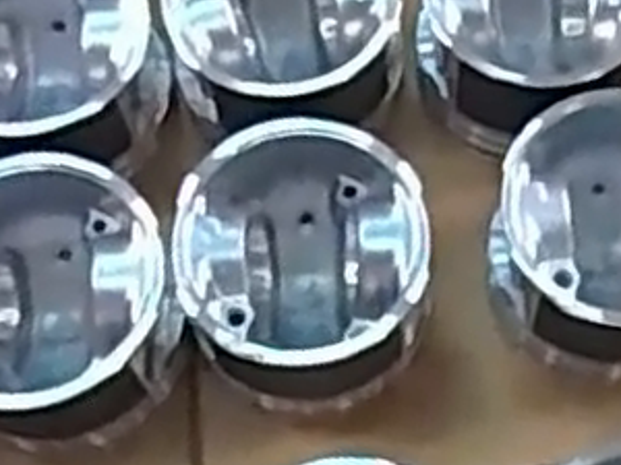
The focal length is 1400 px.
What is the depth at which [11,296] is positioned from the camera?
0.653 metres

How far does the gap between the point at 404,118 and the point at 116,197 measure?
6.55 inches

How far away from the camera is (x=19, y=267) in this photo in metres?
0.665

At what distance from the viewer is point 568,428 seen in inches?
26.42

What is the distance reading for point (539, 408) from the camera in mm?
680

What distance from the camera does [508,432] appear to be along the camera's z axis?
67.7cm

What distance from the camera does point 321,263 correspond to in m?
0.676

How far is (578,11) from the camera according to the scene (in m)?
0.693

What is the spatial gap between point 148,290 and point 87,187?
6.4 cm

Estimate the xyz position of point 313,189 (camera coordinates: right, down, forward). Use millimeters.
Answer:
(2, -21, 667)

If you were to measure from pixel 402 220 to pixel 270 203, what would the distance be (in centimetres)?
7.5

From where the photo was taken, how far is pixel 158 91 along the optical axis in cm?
69.8

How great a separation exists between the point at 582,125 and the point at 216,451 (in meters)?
0.232

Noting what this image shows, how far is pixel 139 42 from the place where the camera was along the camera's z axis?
0.668m

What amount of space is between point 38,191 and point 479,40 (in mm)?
219

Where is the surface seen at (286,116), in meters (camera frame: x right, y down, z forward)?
(-0.010, -0.053, 0.641)

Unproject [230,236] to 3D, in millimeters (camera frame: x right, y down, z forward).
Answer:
(-34, 2, 629)

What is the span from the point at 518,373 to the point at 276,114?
6.99 inches
